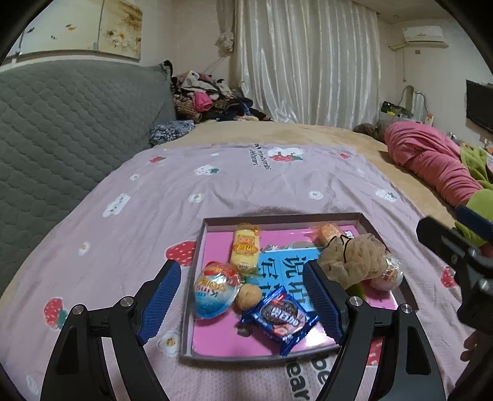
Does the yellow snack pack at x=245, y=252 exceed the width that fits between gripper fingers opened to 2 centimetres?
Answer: Yes
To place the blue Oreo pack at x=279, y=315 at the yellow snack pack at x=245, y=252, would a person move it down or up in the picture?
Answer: Up
